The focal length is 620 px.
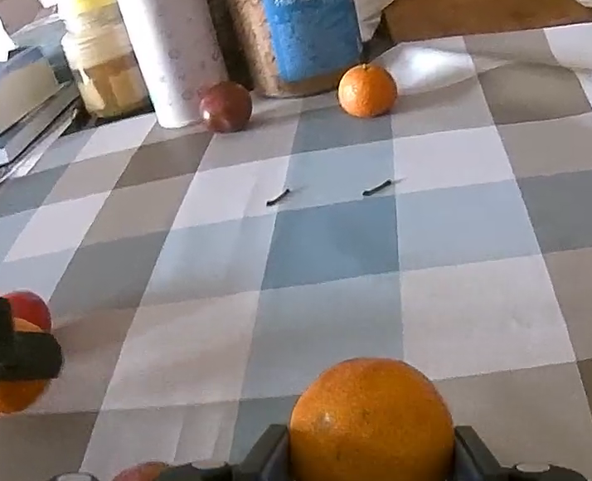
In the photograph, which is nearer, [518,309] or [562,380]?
[562,380]

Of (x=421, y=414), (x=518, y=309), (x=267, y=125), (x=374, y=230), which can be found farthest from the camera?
(x=267, y=125)

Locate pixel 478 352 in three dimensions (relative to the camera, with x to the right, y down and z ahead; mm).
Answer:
(69, 42, 225)

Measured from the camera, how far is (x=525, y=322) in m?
0.23

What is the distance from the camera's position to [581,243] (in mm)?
259

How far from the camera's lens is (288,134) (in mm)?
420

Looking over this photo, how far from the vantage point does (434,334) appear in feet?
0.78

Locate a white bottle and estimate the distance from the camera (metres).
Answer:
(162, 18), 0.434 metres

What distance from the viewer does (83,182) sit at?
44.9cm

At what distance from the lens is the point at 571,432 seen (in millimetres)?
185

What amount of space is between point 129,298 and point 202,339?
6.2 centimetres

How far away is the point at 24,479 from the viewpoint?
0.23m

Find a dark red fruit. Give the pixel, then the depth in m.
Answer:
(225, 104), 0.428 m

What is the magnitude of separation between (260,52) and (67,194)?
17.7 cm

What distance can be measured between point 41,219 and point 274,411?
27.0 cm

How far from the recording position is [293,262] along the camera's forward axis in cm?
30.1

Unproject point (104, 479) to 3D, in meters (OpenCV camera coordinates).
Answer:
(-0.077, 0.090, 0.220)

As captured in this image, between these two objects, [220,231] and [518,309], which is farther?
[220,231]

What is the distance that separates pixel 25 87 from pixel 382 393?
57.1cm
